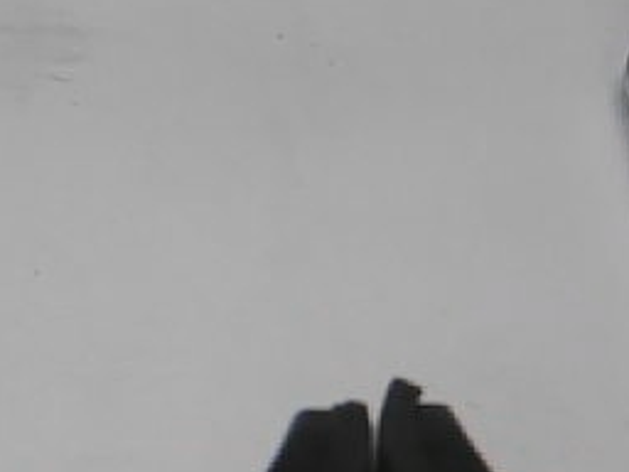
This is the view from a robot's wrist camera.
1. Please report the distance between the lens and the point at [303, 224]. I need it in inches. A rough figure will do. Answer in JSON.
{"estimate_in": 15}
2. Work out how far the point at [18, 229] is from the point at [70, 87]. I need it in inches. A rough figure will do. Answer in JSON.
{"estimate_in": 2}
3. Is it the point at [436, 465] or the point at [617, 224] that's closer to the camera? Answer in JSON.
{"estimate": "point at [436, 465]"}
